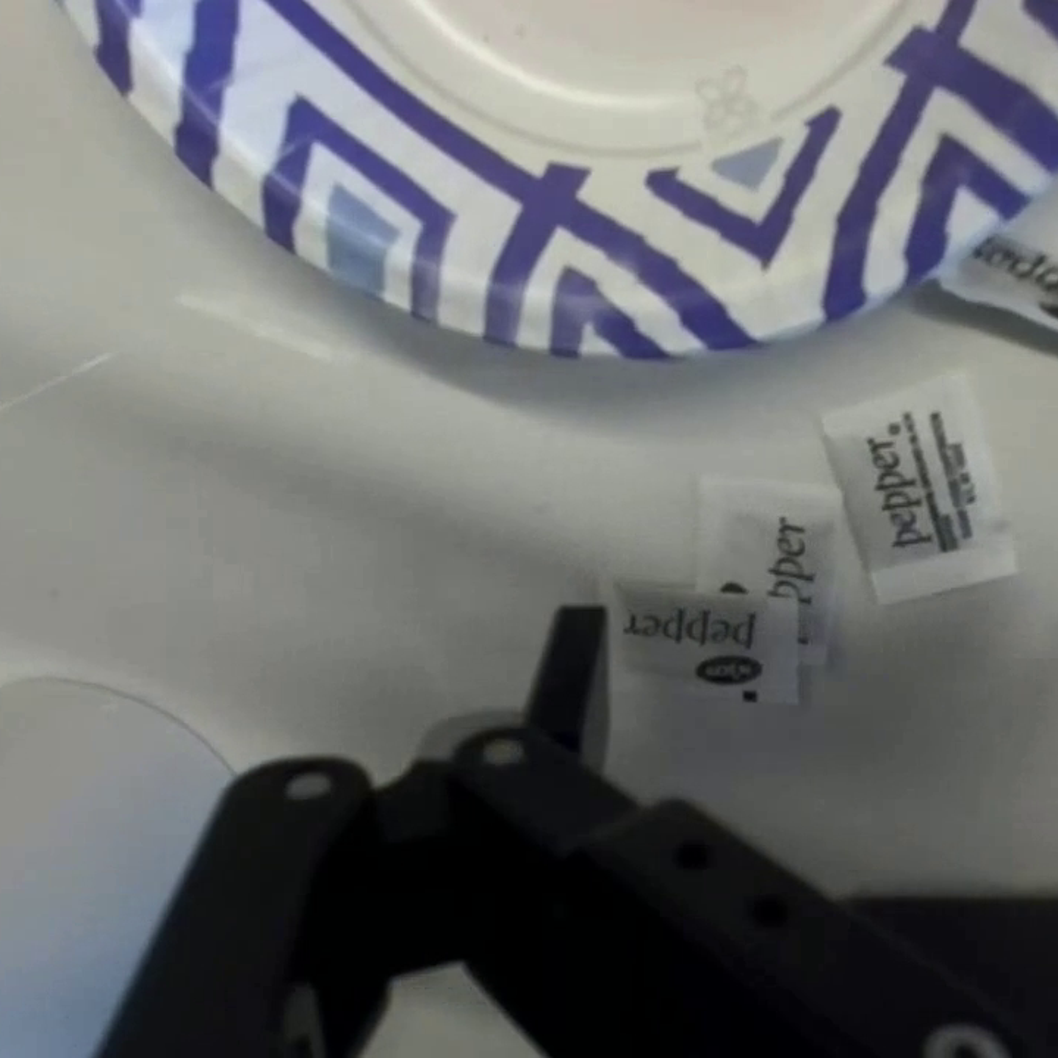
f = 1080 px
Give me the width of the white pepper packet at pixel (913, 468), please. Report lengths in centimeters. Around 2.6 centimeters.
